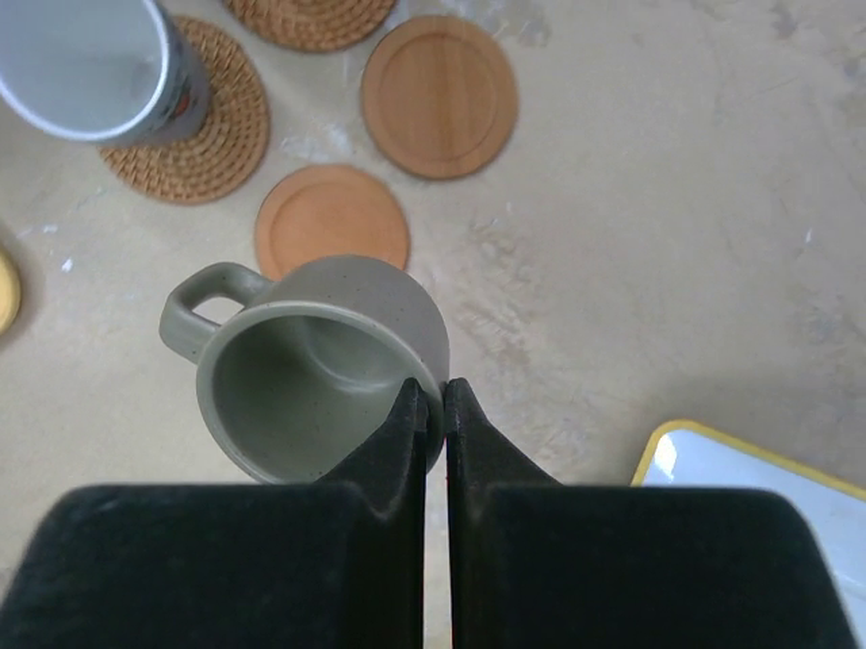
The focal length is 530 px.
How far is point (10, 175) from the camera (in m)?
0.294
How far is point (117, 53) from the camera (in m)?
0.243
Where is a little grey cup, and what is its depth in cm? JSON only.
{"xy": [302, 372], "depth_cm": 17.6}
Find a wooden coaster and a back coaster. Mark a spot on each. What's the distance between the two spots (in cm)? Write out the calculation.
Wooden coaster: pixel (437, 87), depth ≈ 30.4 cm
Back coaster: pixel (311, 26), depth ≈ 29.1 cm
Offset across the image ≈ 7.5 cm
Depth offset = 30.4 − 29.1 = 1.3 cm
Total distance = √(offset across the image² + depth offset²) = √(7.5² + 1.3²) = 7.6 cm
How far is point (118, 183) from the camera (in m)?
0.301
